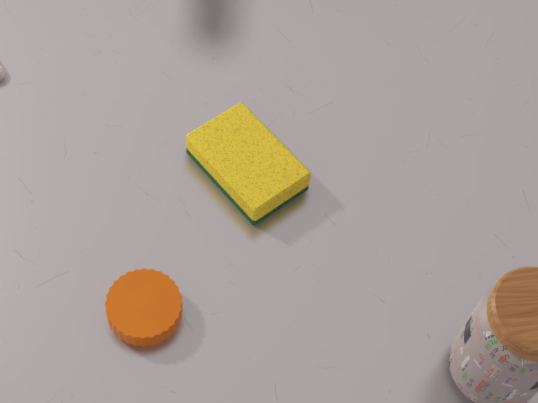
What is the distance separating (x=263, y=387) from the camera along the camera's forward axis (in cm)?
63.4

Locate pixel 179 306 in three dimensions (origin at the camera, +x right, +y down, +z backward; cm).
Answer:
(-6.7, 7.8, -64.6)

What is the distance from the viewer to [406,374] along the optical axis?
0.648 meters

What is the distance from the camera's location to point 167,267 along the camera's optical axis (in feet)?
2.230

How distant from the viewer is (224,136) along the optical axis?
0.719 meters

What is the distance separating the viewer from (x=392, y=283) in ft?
2.254

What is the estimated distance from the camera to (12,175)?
71.4 cm

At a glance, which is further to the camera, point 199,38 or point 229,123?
point 199,38

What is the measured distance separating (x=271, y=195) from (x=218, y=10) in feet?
0.748

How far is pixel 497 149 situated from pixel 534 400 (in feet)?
0.746

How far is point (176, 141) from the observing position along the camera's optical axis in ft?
2.439

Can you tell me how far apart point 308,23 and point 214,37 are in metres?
0.091

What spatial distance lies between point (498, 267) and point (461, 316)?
0.056 metres

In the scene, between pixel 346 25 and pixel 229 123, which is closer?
pixel 229 123

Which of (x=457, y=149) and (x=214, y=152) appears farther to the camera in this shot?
(x=457, y=149)

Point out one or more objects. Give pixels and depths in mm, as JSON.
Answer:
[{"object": "sponge", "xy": [247, 163], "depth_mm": 707}]

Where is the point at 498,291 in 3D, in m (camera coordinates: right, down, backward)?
(0.151, 0.059, -0.568)

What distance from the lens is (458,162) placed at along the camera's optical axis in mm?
754
